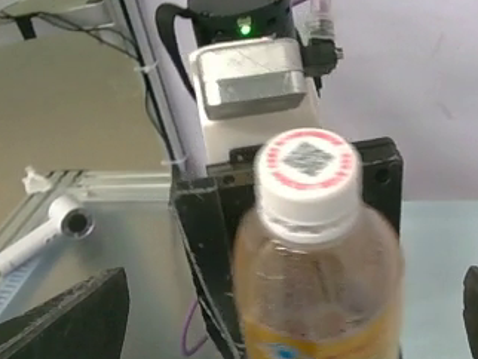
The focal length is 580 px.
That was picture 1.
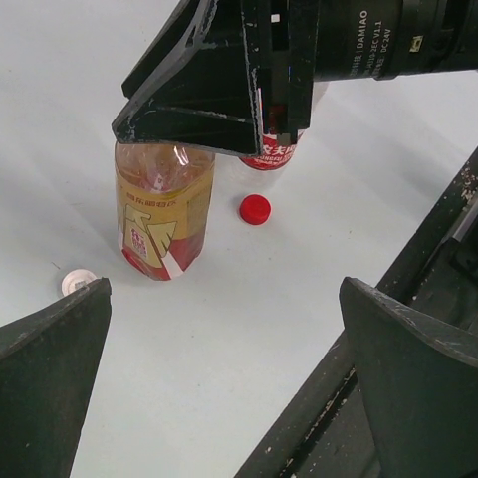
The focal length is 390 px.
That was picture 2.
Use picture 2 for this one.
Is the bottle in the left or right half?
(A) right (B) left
B

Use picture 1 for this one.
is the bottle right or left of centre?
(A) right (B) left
A

